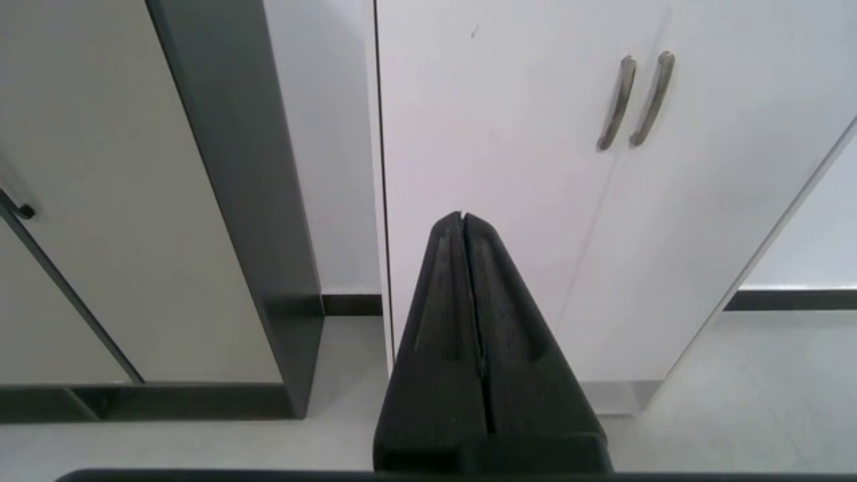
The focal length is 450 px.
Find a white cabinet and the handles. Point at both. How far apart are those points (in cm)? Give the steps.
White cabinet: pixel (496, 134), depth: about 44.0 cm
Handles: pixel (620, 105), depth: about 41.2 cm
Gap across the image: about 11.3 cm
Depth gap = 44.0 - 41.2 = 2.8 cm
Total distance = sqrt(gap across the image^2 + depth gap^2) = sqrt(11.3^2 + 2.8^2) = 11.6 cm
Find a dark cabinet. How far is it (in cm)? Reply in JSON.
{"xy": [228, 202], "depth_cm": 51.3}
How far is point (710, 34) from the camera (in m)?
0.384
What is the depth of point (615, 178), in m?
0.485
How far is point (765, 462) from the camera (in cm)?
82.2
